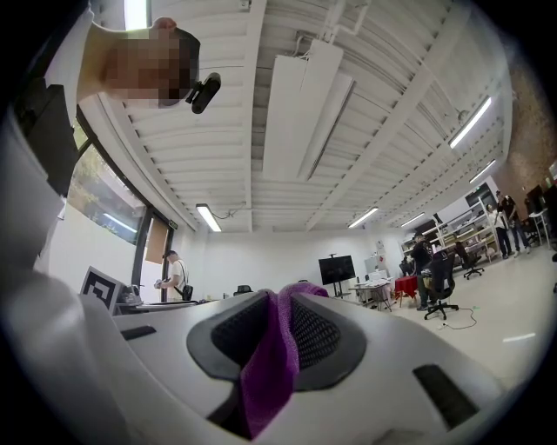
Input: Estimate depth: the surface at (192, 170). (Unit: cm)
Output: roughly 188.1 cm
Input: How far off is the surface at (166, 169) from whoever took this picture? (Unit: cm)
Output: roughly 171.4 cm
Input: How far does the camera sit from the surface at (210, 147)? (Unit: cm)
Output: roughly 158.5 cm
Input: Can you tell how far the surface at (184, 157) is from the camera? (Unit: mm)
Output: roughly 1628 mm
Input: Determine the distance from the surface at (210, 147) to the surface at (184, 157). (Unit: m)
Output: roughly 0.466 m
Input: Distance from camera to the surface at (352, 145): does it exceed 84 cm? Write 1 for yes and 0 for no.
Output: 1
